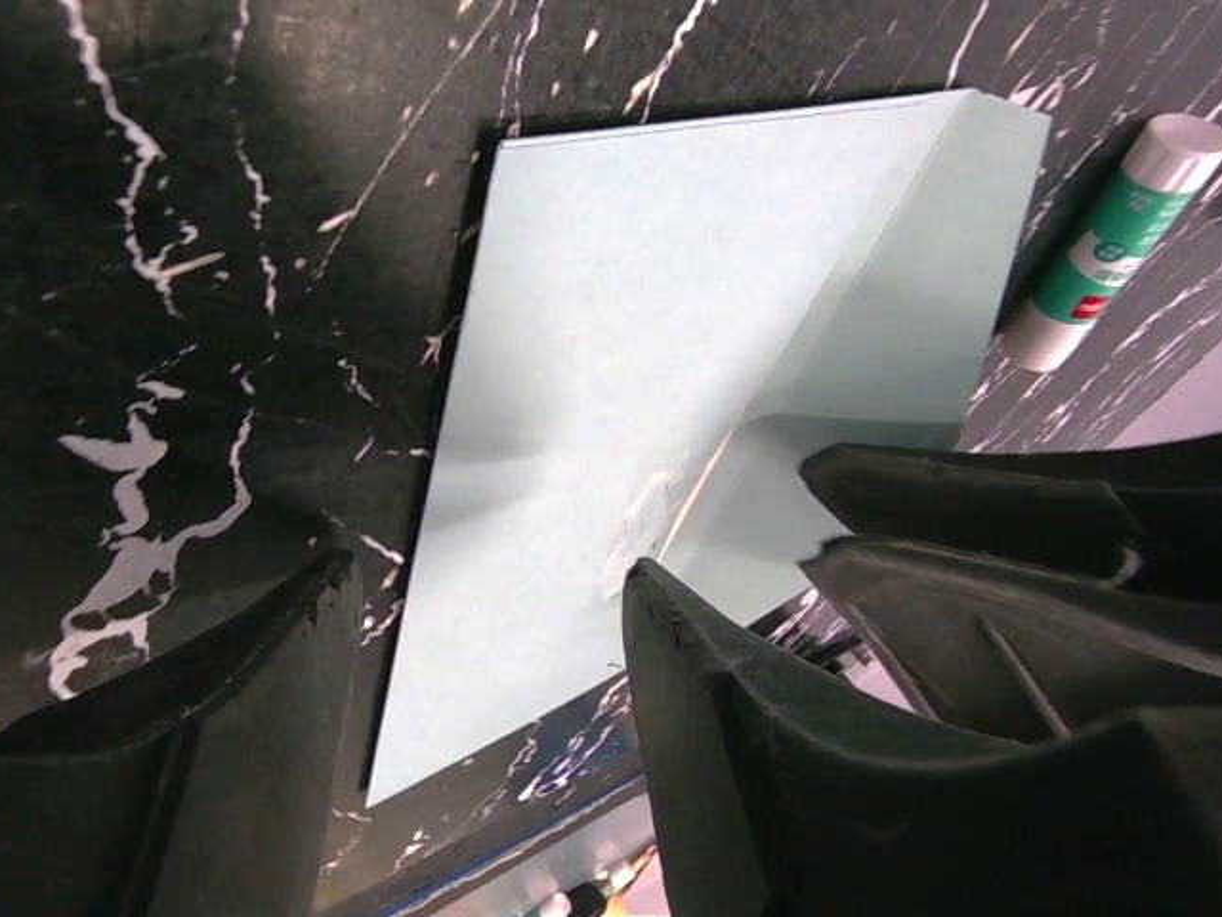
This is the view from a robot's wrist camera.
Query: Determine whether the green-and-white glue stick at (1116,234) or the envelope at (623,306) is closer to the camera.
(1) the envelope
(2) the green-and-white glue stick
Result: (1)
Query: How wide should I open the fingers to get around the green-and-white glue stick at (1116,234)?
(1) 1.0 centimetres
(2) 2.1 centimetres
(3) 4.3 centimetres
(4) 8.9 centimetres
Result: (2)
